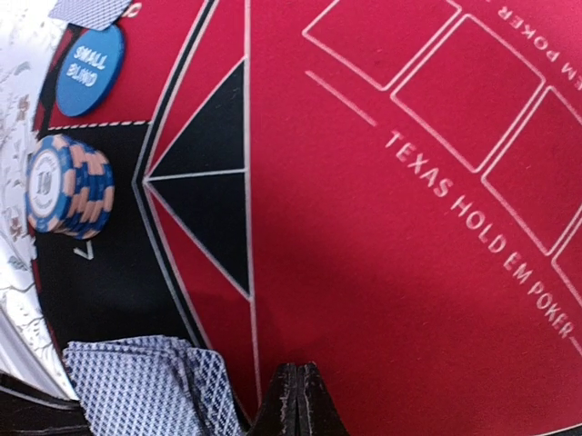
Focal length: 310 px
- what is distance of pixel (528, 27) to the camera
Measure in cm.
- That's 7.3 cm.
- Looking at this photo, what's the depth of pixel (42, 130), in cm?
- Estimated at 12.7 cm.
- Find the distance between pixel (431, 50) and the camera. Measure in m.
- 0.082 m from the camera.
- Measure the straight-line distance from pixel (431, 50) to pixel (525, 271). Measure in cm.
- ~7.5 cm
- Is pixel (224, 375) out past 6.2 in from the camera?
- Nope
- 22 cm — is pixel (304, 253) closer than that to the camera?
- Yep
